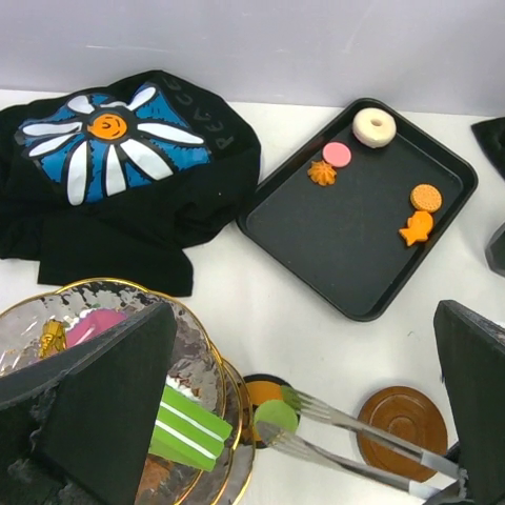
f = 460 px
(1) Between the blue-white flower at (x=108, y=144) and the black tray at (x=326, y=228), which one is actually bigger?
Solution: the black tray
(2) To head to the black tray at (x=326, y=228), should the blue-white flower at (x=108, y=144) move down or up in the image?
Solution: down
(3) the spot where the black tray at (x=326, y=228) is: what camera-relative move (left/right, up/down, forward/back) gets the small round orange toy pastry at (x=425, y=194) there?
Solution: 0.153 metres left, then 0.056 metres down, then 0.048 metres back
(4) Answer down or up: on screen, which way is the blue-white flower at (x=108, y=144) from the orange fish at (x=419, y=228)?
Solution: up
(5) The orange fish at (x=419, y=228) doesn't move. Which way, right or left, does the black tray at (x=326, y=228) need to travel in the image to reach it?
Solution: right
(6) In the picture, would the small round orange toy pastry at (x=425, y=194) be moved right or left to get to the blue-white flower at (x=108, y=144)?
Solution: left
